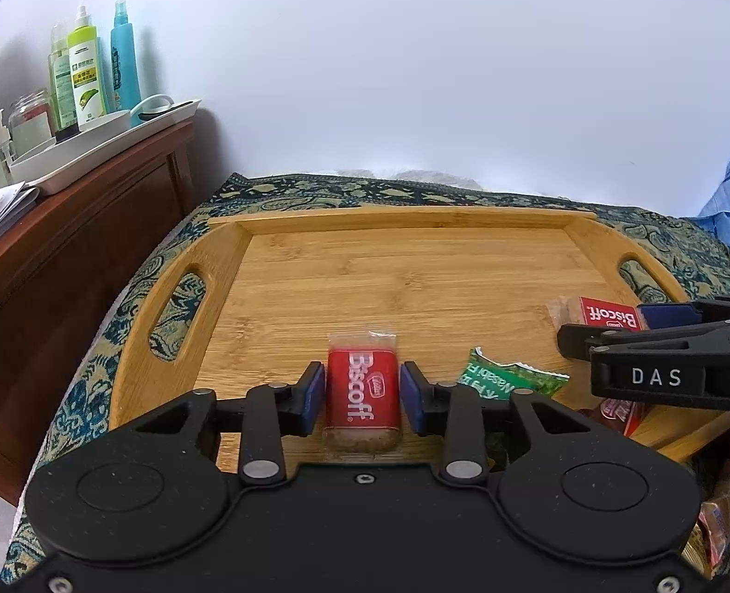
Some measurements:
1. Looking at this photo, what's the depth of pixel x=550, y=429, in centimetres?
8.0
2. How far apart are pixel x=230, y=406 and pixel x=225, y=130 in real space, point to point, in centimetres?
48.4
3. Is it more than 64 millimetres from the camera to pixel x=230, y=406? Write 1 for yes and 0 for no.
1
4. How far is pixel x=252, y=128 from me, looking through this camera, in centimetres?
44.5
